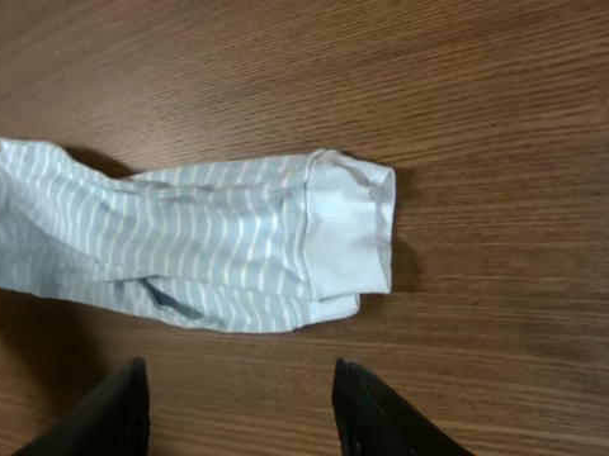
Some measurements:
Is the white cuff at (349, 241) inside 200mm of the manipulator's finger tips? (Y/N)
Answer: Y
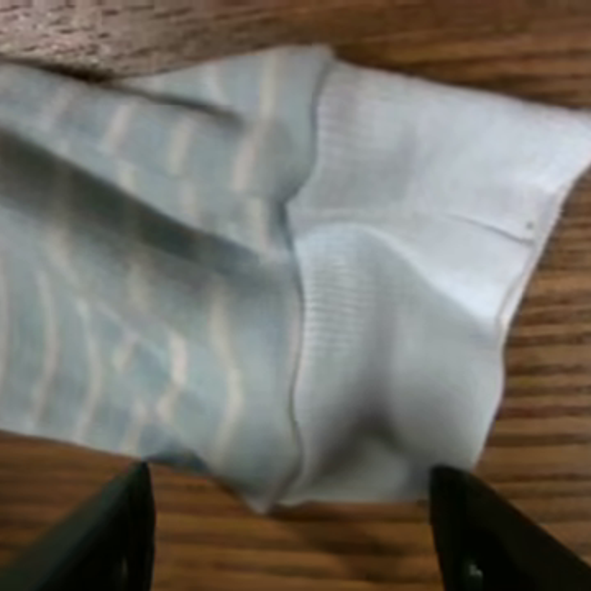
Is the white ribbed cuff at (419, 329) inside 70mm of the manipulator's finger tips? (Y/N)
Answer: Y
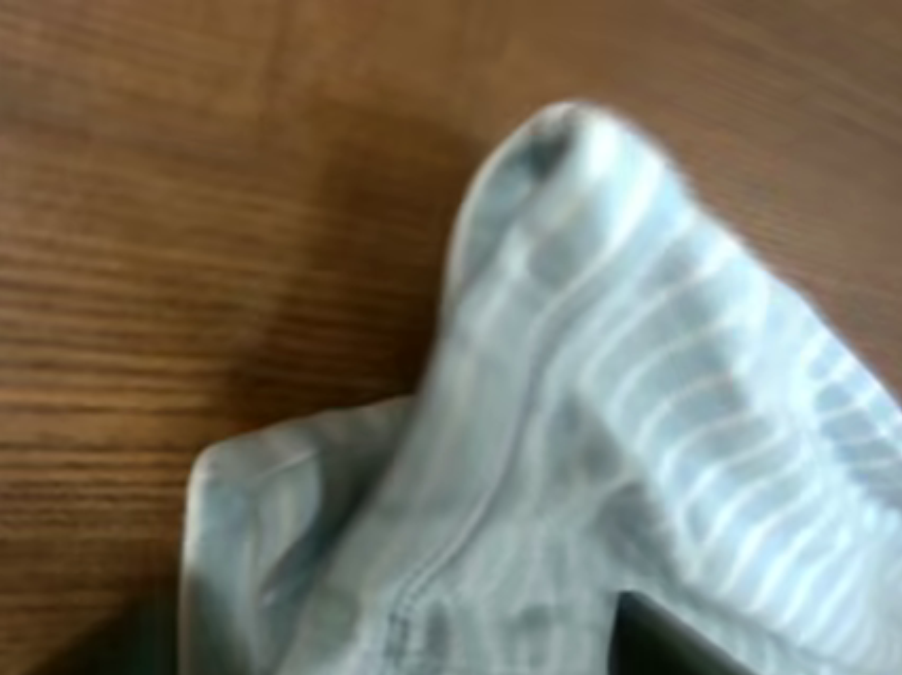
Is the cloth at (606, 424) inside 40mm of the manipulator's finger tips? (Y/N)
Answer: N
